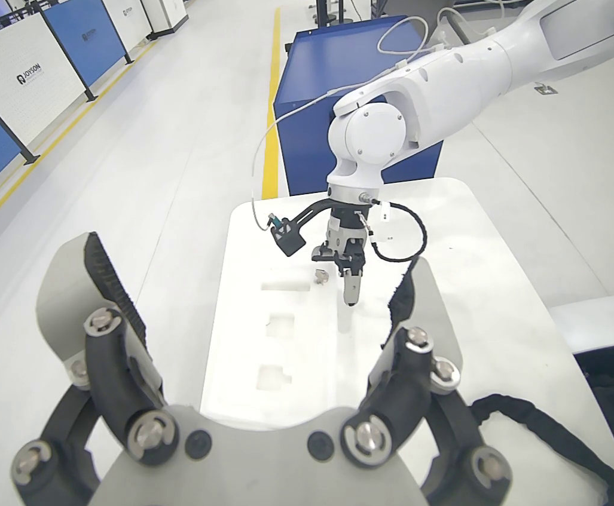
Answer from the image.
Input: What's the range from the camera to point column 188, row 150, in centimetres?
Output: about 215.7 cm
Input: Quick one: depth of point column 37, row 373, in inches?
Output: about 44.4 in
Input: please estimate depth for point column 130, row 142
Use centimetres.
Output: about 238.8 cm
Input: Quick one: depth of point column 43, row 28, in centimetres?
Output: about 251.8 cm
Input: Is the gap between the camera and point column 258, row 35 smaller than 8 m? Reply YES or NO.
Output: YES
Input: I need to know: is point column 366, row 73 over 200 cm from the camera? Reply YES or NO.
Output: NO
